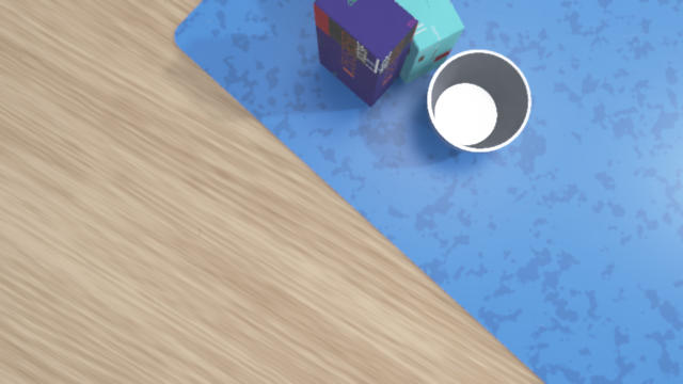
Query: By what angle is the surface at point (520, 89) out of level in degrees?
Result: 85
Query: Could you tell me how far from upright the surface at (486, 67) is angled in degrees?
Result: 11
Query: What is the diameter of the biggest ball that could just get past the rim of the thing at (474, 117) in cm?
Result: 5.3
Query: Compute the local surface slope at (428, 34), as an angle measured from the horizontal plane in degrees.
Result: 0
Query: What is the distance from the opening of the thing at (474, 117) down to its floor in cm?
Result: 3.9
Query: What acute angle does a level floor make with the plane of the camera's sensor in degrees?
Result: 4
